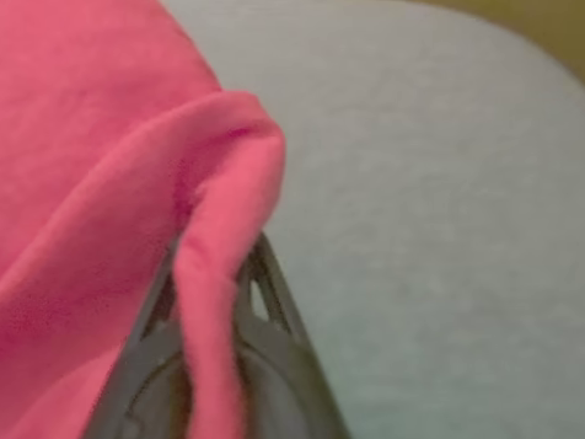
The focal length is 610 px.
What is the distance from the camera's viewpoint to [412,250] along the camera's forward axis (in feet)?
0.714

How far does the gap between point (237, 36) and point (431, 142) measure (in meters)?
0.105

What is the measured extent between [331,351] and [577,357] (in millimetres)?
80

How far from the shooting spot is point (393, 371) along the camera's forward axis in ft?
0.602

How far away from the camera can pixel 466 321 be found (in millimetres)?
202

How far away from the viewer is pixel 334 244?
0.211m

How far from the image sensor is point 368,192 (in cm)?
23.2

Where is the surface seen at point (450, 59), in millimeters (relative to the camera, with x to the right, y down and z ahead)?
(79, -81, 318)

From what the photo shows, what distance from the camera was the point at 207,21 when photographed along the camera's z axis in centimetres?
29.4

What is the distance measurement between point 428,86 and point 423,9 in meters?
0.085

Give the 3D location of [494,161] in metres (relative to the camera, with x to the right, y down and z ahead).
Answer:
(0.083, -0.024, 0.264)

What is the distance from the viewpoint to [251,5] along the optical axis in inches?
12.45

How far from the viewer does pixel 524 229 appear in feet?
0.784

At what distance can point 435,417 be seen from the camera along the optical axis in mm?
177

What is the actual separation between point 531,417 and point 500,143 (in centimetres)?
12.8

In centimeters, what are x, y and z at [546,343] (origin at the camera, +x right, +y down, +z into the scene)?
(7.9, 3.9, 20.4)
